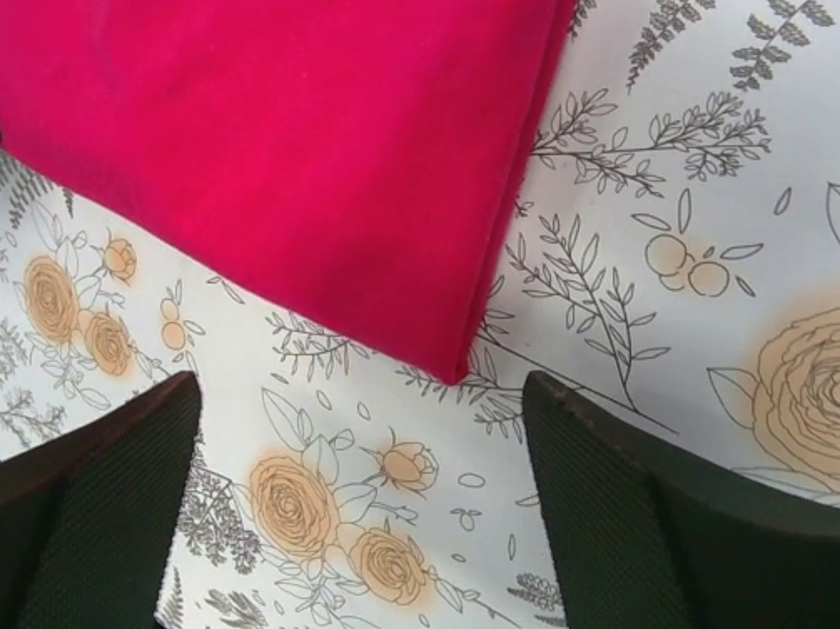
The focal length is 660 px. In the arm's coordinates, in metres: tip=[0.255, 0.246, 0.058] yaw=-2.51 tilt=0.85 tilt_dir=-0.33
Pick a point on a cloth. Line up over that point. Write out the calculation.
Cloth: pixel (319, 64)
Going straight down, the gripper lands at: (436, 347)
Gap right in the picture ≈ -0.032 m
Gap up in the picture ≈ 0.075 m
Picture right, in the arm's axes = (cos(yaw), sin(yaw)) = (cos(-2.51), sin(-2.51)) = (-0.807, -0.590)
Picture up, in the arm's axes = (-sin(yaw), cos(yaw)) = (0.590, -0.807)
Move = gap right * picture right + gap up * picture up = -0.032 * (-0.807, -0.590) + 0.075 * (0.590, -0.807) = (0.070, -0.042) m
Goal = tip + move = (0.255, 0.246) + (0.070, -0.042) = (0.325, 0.204) m
Distance to move = sqrt(0.070^2 + (-0.042)^2) = 0.082 m
Lined up to begin with (within 0.02 m)? 0.082 >= 0.02, so no
